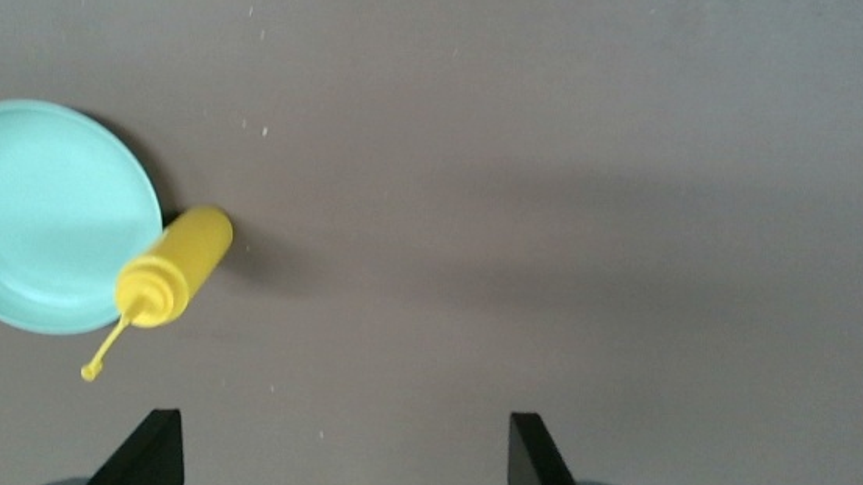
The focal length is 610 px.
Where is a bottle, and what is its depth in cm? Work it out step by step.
Location: (174, 269)
Endpoints: (124, 266), (177, 319)
Span in the image = √((177 - 124)² + (319 - 266)²) = 75 px
Real span ≈ 4.8 cm
Distance from the camera = focal length × real span / span in the image = 610 × 4.8 / 75 = 39.0 cm
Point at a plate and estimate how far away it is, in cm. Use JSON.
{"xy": [36, 219], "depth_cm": 51.5}
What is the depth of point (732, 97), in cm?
49.6
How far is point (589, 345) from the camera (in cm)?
55.6
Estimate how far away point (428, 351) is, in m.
0.56
